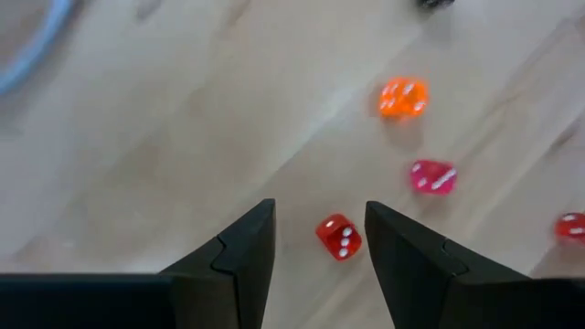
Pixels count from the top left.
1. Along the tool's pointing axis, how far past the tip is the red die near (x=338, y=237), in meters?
0.008 meters
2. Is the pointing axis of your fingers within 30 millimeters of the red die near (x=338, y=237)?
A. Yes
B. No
A
